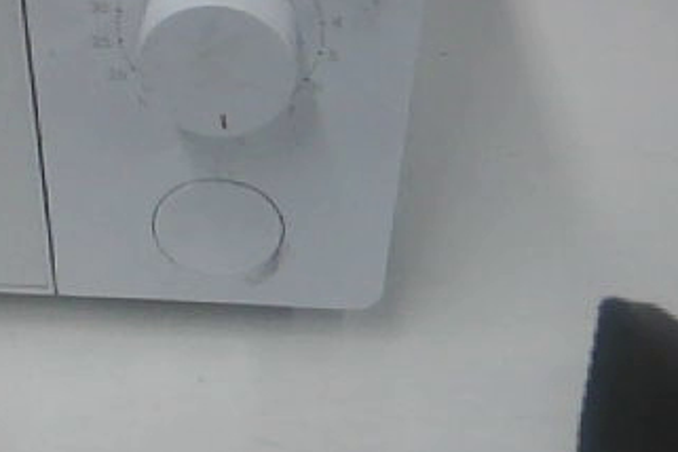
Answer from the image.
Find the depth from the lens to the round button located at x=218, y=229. around 0.28 meters
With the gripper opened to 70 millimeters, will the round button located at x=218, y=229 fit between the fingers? yes
